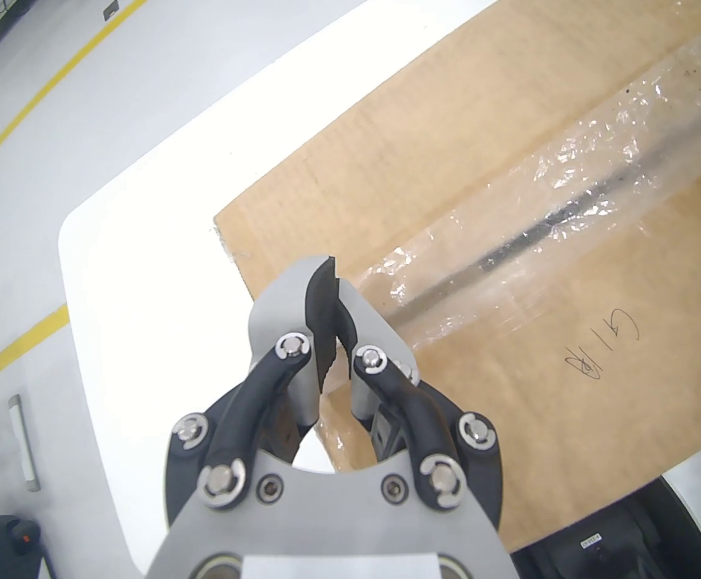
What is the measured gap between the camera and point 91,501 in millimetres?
1157

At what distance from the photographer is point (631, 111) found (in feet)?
0.438

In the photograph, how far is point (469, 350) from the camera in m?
0.145

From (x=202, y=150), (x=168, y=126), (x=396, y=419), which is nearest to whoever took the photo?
(x=396, y=419)

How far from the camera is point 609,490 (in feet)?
0.416

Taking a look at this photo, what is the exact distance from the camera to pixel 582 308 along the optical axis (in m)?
0.136

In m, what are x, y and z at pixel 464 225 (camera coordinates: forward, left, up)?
(0.151, -0.058, 0.032)

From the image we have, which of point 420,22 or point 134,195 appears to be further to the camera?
point 134,195

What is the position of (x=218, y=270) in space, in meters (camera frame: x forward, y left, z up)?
(0.374, 0.173, 0.025)

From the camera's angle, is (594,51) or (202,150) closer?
(594,51)

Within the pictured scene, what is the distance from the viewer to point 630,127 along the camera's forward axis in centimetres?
13.4

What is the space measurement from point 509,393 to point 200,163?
1.464ft

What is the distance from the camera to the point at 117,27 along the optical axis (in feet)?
4.498

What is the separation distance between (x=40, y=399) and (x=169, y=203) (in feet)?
5.453

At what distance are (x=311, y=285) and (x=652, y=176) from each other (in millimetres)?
167

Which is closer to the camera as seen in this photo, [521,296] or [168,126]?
[521,296]

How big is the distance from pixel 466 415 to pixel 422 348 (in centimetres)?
7.2

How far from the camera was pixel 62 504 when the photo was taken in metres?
1.198

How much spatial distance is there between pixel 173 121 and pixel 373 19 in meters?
1.244

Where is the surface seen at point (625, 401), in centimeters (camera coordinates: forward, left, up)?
(12.8, -12.3, -5.0)

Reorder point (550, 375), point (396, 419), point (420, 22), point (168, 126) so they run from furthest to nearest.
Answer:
1. point (168, 126)
2. point (420, 22)
3. point (550, 375)
4. point (396, 419)

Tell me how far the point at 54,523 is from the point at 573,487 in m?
2.111

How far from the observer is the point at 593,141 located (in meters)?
0.138
